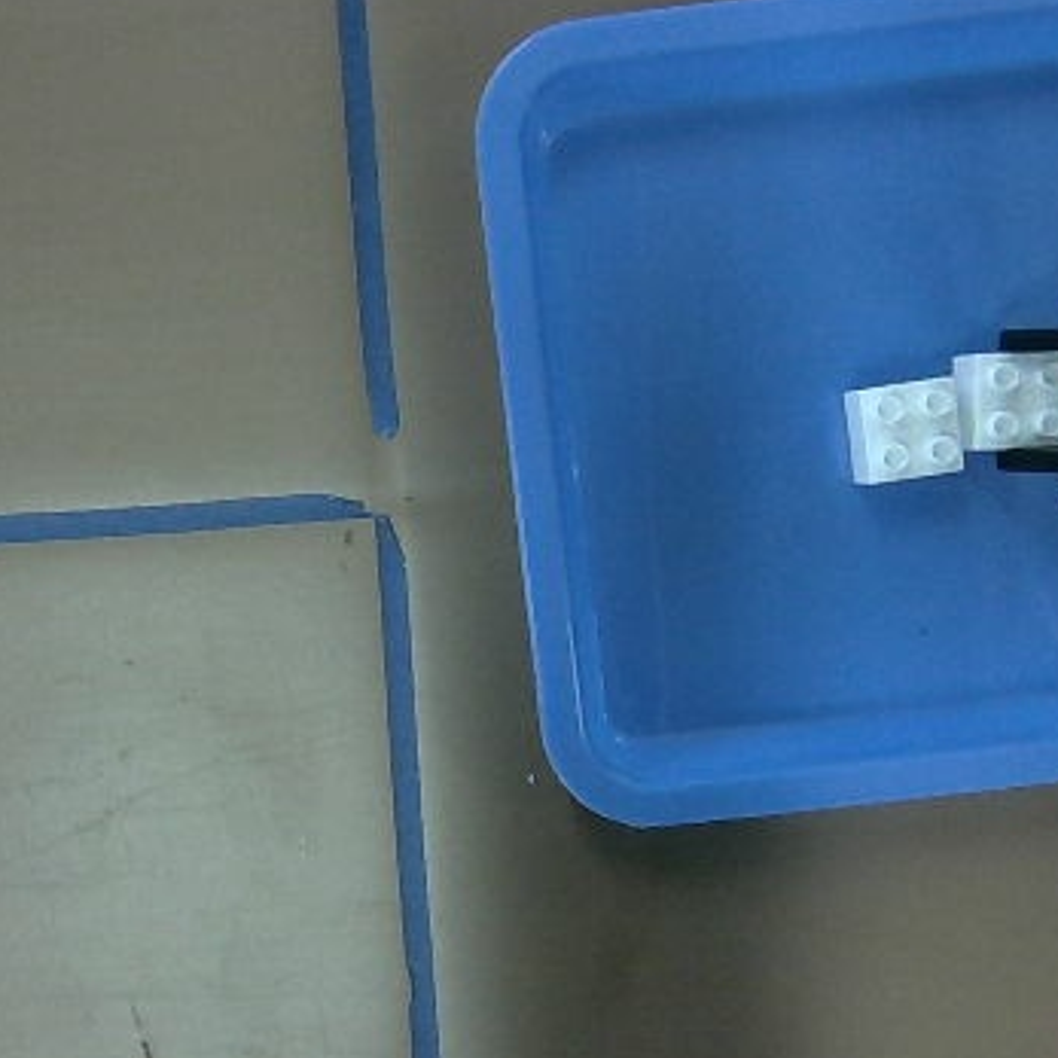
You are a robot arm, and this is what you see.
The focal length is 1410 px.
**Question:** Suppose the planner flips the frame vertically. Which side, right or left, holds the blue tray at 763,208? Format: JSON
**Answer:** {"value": "right"}

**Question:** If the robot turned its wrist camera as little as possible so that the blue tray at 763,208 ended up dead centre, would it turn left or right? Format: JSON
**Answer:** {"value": "right"}

